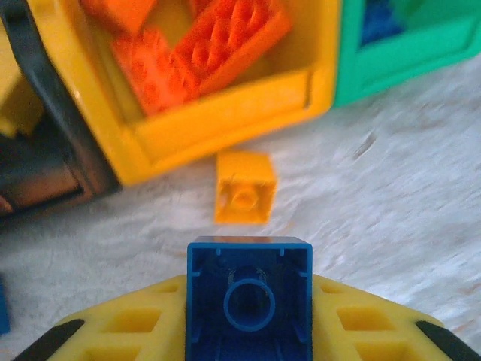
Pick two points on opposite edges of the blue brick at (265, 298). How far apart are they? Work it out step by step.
True size ≈ 3.2 cm
Edge pixels: (187, 298), (311, 298)
Apparent size = 311 − 187 = 124 px
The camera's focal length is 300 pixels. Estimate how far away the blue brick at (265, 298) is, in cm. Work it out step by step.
Depth = focal length × true size ÷ apparent size = 300 × 3.2 ÷ 124 = 7.7 cm
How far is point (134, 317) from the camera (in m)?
0.070
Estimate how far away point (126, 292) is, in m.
0.159
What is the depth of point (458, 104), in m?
0.221
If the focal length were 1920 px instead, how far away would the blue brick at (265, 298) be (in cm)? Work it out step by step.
Depth = focal length × true size ÷ apparent size = 1920 × 3.2 ÷ 124 = 49.5 cm
